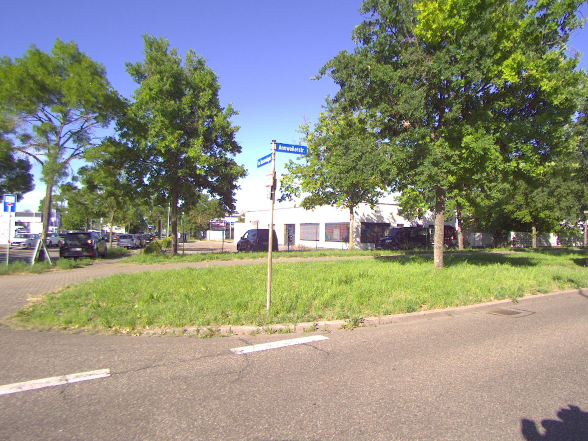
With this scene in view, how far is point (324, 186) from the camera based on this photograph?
24082 mm

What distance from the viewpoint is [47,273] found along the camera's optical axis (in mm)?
12401

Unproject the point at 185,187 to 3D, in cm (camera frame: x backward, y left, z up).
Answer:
(-1714, 517, 152)

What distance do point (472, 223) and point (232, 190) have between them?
117 feet

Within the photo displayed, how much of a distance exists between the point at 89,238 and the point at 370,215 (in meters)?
24.9

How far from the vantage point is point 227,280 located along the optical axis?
946 centimetres

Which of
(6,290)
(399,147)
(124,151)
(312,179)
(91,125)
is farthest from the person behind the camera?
(312,179)

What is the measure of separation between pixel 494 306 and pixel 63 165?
14.1 meters

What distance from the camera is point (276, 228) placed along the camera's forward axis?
47.4m

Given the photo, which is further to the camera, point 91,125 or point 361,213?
point 361,213

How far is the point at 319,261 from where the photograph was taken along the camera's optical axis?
49.0 ft

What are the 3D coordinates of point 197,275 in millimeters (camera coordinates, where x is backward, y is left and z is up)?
(-10422, 2807, -1529)

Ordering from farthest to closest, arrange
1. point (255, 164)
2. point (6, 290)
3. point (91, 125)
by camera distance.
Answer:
1. point (91, 125)
2. point (6, 290)
3. point (255, 164)

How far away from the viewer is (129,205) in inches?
1090

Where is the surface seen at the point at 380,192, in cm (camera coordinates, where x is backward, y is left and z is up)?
(-2449, -579, 181)

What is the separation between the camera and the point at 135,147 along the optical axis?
17.2m

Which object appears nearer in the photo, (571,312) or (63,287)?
(571,312)

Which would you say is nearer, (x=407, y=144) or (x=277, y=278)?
(x=277, y=278)

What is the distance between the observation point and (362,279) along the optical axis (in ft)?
31.4

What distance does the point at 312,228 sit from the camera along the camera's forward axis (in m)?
41.0

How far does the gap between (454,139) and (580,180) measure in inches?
591

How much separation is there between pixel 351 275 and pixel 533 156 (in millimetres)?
5854

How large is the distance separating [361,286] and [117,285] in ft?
19.3
